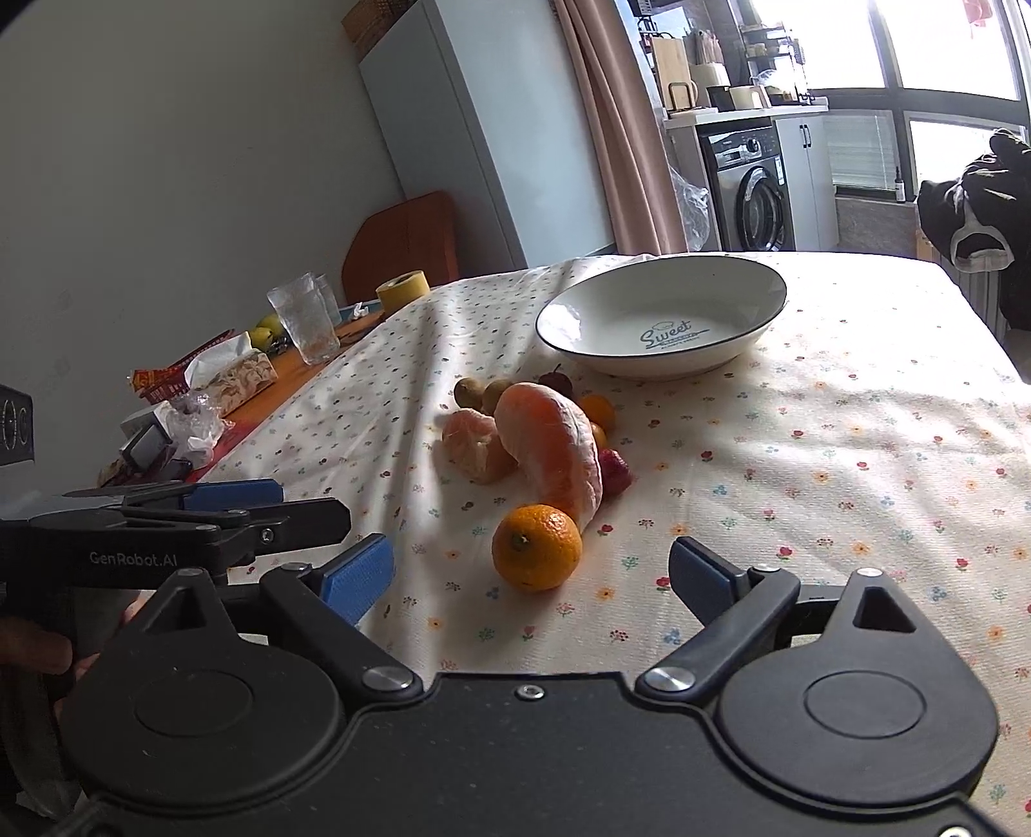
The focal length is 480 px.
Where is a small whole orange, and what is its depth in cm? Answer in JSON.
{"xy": [535, 547], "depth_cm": 20.2}
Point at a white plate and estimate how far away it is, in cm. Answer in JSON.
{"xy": [678, 315], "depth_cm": 40.6}
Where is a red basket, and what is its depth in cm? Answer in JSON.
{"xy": [173, 385], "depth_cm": 65.1}
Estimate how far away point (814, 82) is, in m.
1.828
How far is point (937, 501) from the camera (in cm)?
16.9
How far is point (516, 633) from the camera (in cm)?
19.9
